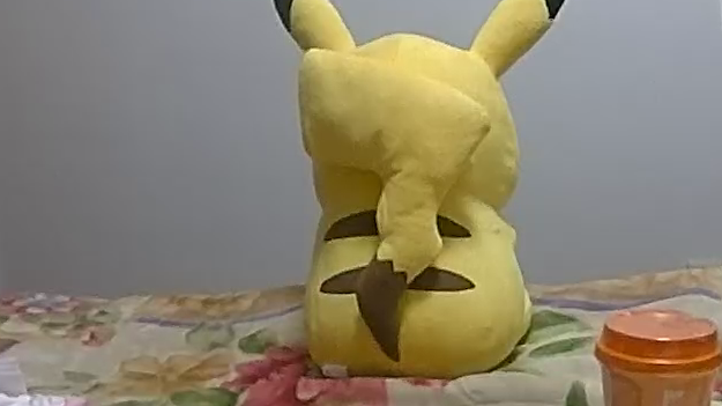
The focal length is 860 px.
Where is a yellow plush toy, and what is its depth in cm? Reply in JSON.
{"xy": [409, 132], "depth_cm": 79.7}
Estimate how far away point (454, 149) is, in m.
0.809
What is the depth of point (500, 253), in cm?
92.1
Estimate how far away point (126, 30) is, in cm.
179.6
